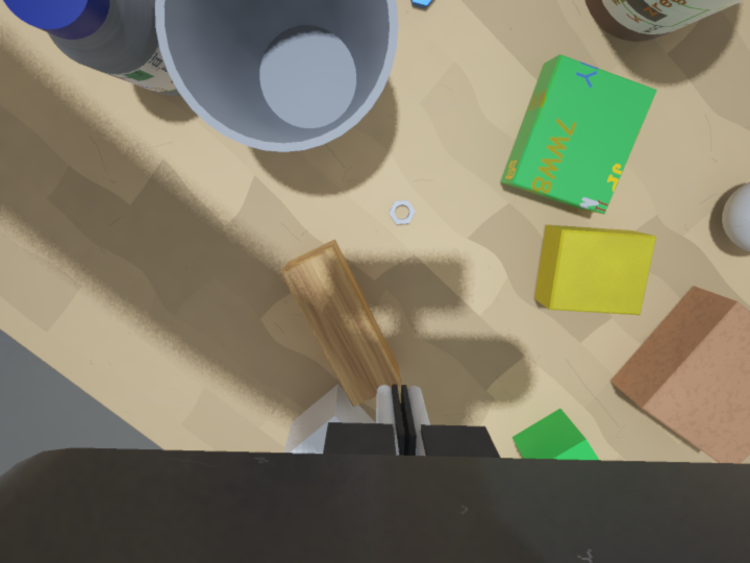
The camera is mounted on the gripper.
The cube near (554, 439) - right of the hand or not?
A. No
B. Yes
Answer: B
Is 50 cm more than the distance from the fingertips to the box near (697, 374)?
A. Yes
B. No
Answer: A
Must the jaws be moved left so they line up with the block near (594, 269)?
A. Yes
B. No
Answer: B
To center the nut near (405, 219) on the gripper's axis, what sideways and vertical motion is required?
A. 1.4 cm to the right; 3.9 cm up
B. 1.4 cm to the right; 3.9 cm down
Answer: A
How much farther forward along the tool axis is the block near (342, 321) than the fingertips?
A. 21.7 cm
B. 13.2 cm
C. 35.8 cm
D. 58.9 cm
Answer: B
Left or right of the gripper: the bottle near (103, 37)?
A. left
B. right
Answer: A
Which way is the block near (342, 321) from the gripper, left or right?
A. left
B. right
Answer: A
